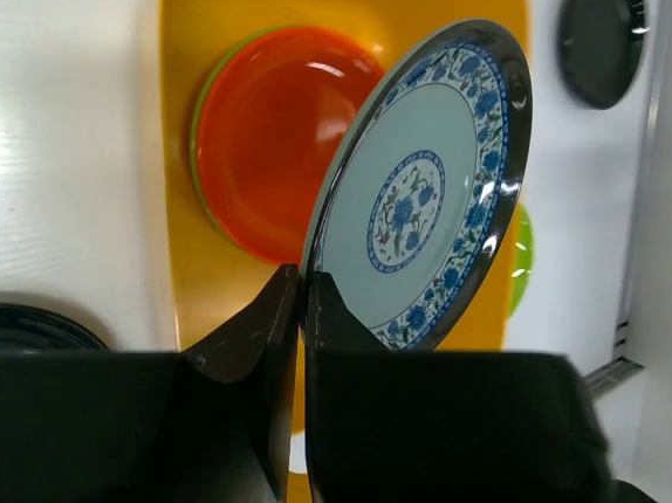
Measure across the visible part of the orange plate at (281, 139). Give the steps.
Physical size ≈ 13.6 cm
Edge pixels: (224, 234), (317, 27)
Size in pixels = √((317 − 224)² + (234 − 27)²) = 227 px
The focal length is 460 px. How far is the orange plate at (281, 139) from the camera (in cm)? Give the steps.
Distance from the camera = focal length × physical size / size in pixels = 460 × 13.6 / 227 = 27.6 cm
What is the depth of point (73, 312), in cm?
26.8
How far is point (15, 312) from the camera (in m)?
0.239
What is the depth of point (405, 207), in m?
0.177
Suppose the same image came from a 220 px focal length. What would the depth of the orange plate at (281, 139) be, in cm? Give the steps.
Distance from the camera = focal length × physical size / size in pixels = 220 × 13.6 / 227 = 13.2 cm
